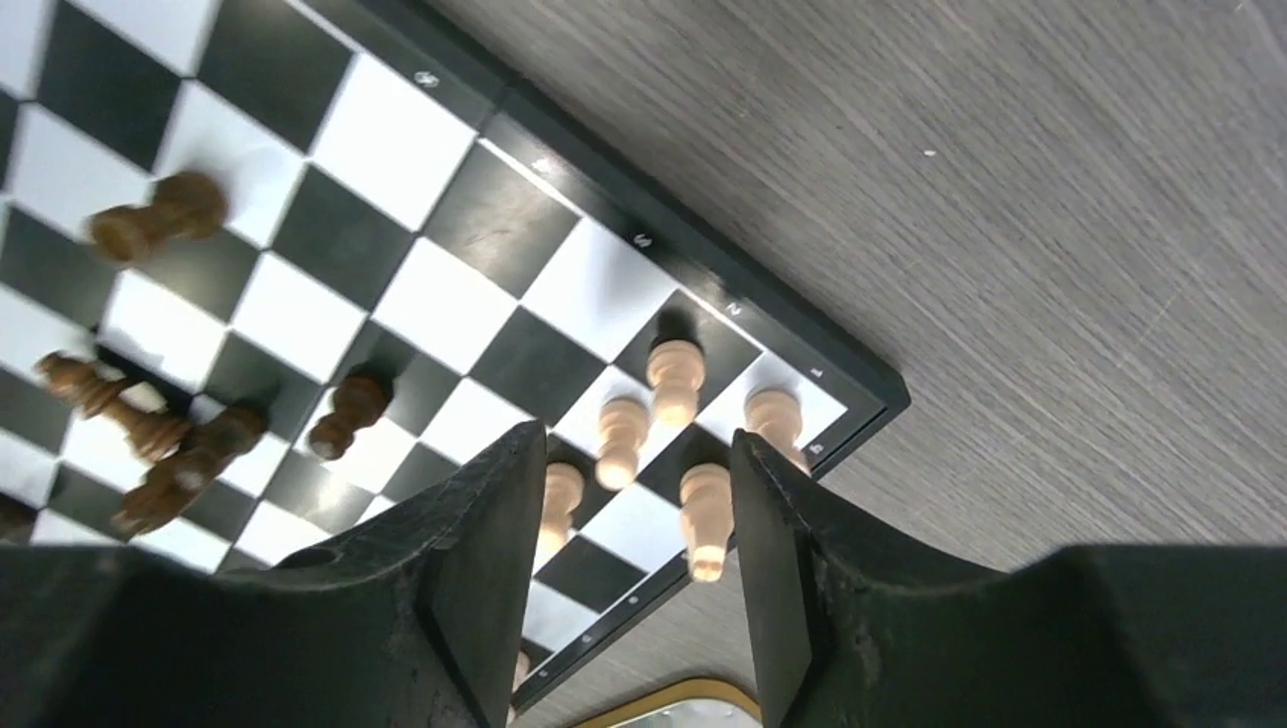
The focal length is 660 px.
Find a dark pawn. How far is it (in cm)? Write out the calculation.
Pixel: (360, 401)
Opposite edges: (319, 457), (374, 380)
Span in the image = √((374 - 319)² + (457 - 380)²) = 95 px
True span ≈ 2.9 cm
Depth = focal length · true span / span in the image = 660 · 2.9 / 95 = 20.1 cm
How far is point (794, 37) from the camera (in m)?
0.161
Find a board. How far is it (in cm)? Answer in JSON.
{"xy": [448, 246], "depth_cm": 17.8}
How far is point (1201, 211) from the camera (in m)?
0.176
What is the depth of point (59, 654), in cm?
3.1
